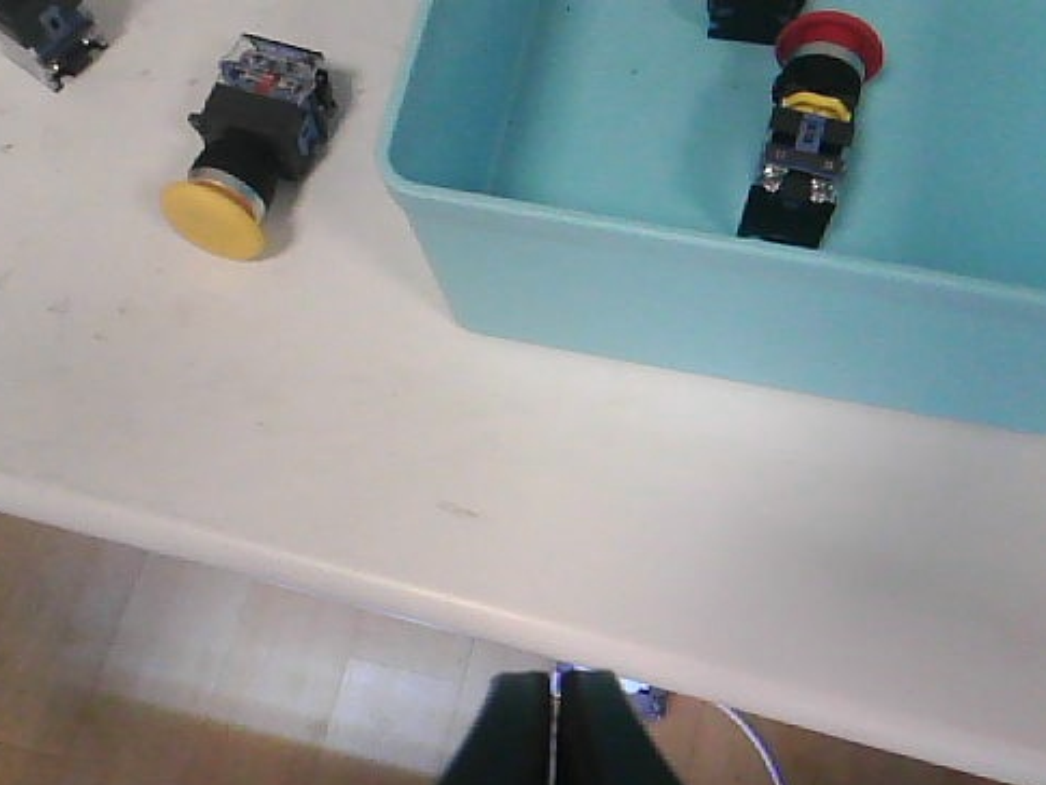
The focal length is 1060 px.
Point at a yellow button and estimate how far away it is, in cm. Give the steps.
Position in the image: (203, 214)
Edge pixels: (176, 183), (250, 258)
Span in the image = sqrt((250 - 176)**2 + (258 - 183)**2) = 105 px
Physical span ~ 3.6 cm
Depth = focal length * physical span / span in the image = 1060 * 3.6 / 105 = 36.3 cm
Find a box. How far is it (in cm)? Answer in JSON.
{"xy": [1034, 249], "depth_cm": 38.6}
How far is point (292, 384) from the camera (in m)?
0.388
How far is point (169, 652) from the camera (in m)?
1.119
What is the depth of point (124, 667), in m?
1.110
